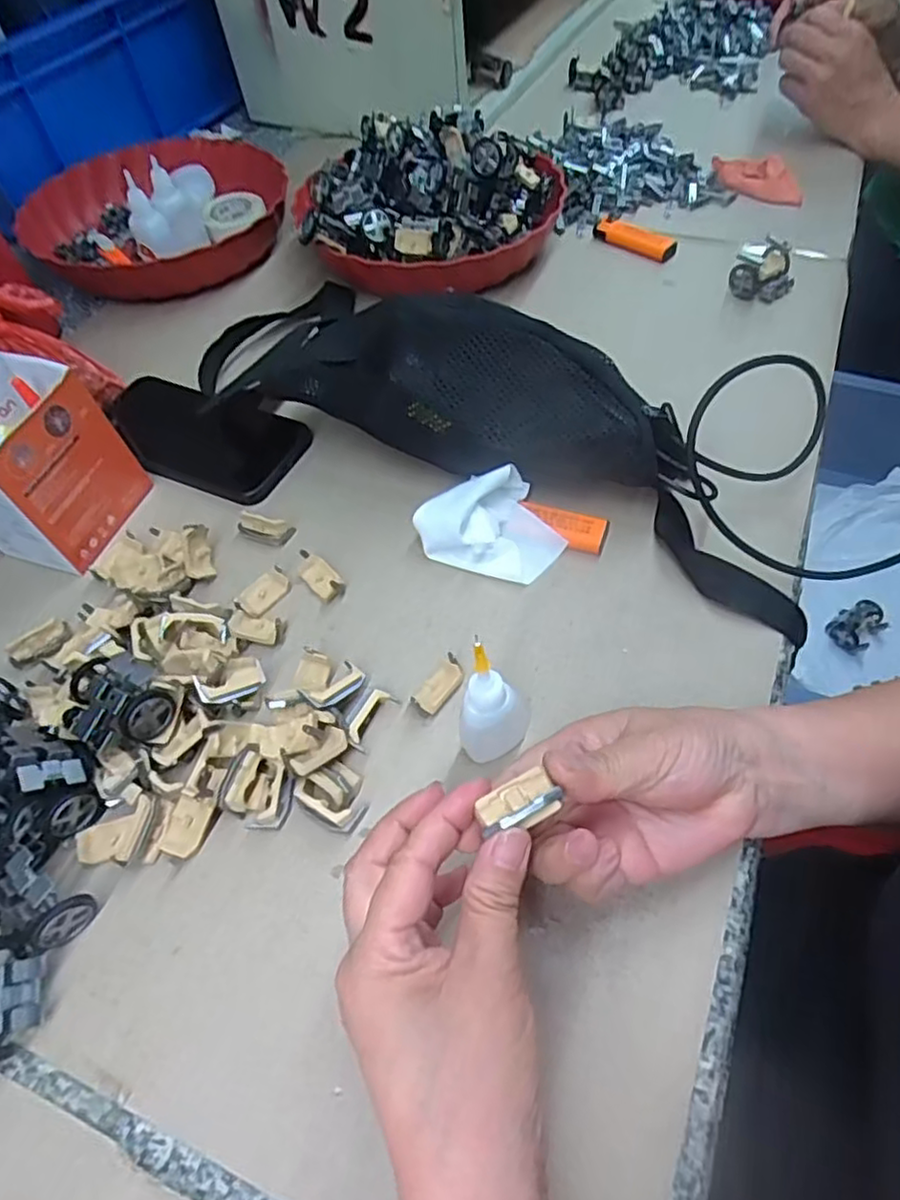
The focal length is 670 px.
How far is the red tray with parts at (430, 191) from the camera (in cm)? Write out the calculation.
Edges: (295, 198), (565, 198)
Physical size ≈ 24.5 cm
Apparent size = 565 - 295 = 270 px
Depth = focal length × physical size / apparent size = 670 × 24.5 / 270 = 60.8 cm
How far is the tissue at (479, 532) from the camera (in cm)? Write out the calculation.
Edges: (460, 483), (527, 585)
Physical size ≈ 7.6 cm
Apparent size = √((527 - 460)² + (585 - 483)²) = 122 px
Depth = focal length × physical size / apparent size = 670 × 7.6 / 122 = 41.7 cm
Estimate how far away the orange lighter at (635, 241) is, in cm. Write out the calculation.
Edges: (595, 226), (675, 254)
Physical size ≈ 8.0 cm
Apparent size = √((675 - 595)² + (254 - 226)²) = 85 px
Depth = focal length × physical size / apparent size = 670 × 8.0 / 85 = 63.1 cm
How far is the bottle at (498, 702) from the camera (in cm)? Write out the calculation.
Edges: (484, 647), (465, 754)
Physical size ≈ 5.3 cm
Apparent size = √((484 - 465)² + (754 - 647)²) = 109 px
Depth = focal length × physical size / apparent size = 670 × 5.3 / 109 = 32.6 cm
